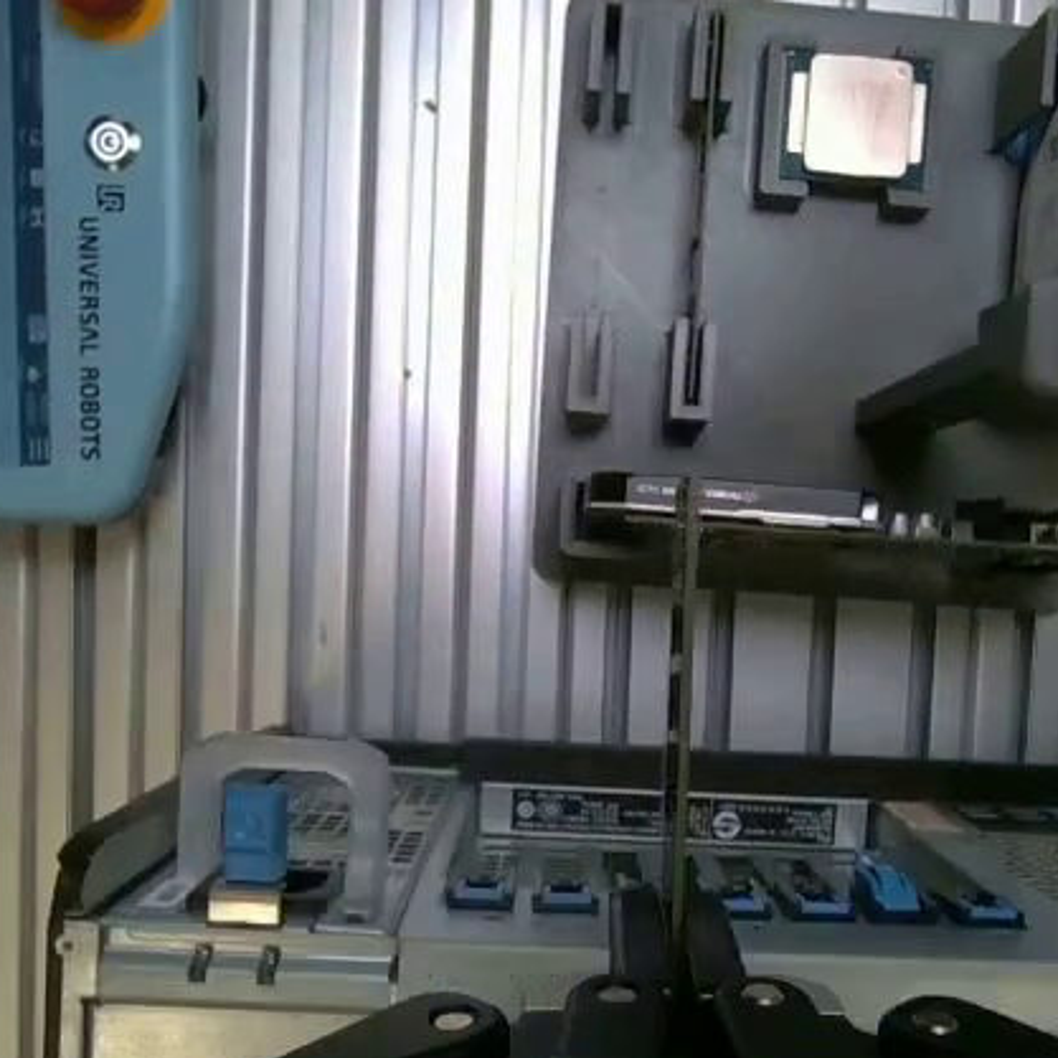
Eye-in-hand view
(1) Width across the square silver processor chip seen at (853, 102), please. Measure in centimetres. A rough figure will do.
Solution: 5 cm
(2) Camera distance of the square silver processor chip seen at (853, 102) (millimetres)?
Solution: 350 mm
